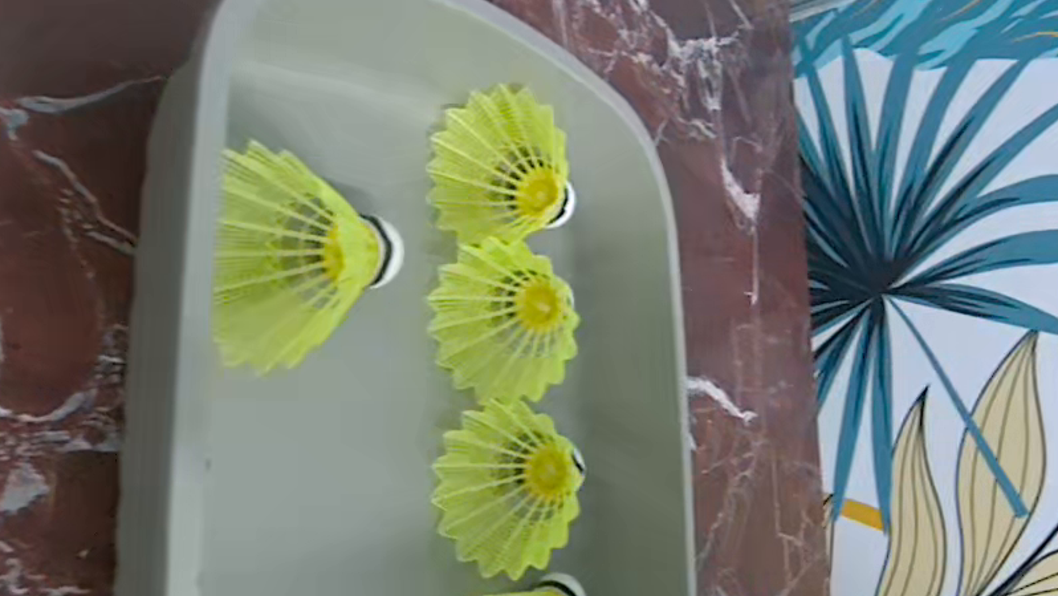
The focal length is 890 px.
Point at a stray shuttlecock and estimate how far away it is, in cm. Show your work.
Pixel: (495, 153)
Endpoints: (431, 174), (564, 153)
Size in pixels = √((564 - 431)² + (174 - 153)²) = 135 px
Physical size ≈ 5.9 cm
Distance from the camera = focal length · physical size / size in pixels = 890 · 5.9 / 135 = 38.9 cm
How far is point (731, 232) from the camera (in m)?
0.642
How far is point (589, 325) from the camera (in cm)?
44.6
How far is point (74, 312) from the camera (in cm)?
26.0
